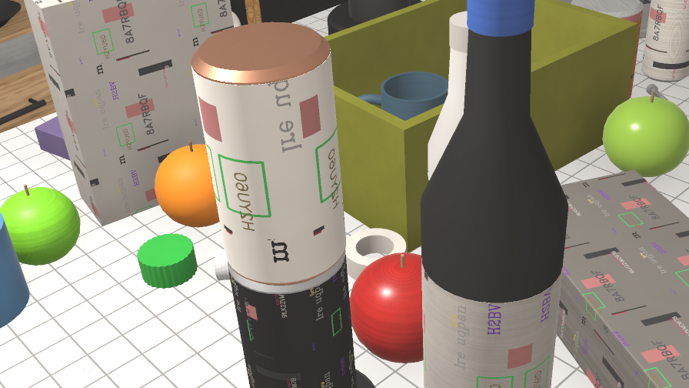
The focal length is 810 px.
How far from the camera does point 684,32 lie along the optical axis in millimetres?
901

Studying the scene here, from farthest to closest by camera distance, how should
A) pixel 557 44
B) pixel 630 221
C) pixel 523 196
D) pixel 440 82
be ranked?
pixel 557 44, pixel 440 82, pixel 630 221, pixel 523 196

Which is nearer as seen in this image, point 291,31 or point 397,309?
point 291,31

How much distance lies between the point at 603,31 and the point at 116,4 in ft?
1.458

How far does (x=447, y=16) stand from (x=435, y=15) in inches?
0.76

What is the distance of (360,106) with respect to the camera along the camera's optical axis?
2.213 ft

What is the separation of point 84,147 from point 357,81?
0.283 m

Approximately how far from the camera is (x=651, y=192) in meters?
0.646

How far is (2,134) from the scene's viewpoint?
0.941 metres

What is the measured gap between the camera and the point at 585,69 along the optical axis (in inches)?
29.84

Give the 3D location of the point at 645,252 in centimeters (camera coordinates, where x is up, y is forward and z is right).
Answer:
(-4.1, 58.2, 21.5)

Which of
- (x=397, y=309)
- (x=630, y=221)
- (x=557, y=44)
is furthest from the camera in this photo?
(x=557, y=44)

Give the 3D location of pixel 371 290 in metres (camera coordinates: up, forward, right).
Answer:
(-0.066, 0.560, 0.019)

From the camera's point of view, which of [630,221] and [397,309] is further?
[630,221]

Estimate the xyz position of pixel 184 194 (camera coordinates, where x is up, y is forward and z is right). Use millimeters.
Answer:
(0, 710, -140)

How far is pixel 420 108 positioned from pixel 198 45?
0.211 meters

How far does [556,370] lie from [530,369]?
14.1 cm

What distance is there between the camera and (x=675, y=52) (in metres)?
0.914

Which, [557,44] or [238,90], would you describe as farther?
[557,44]

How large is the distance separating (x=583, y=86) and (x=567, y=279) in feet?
0.872

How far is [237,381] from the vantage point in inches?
23.10

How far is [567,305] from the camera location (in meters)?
0.575

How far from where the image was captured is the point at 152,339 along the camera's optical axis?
0.631 metres
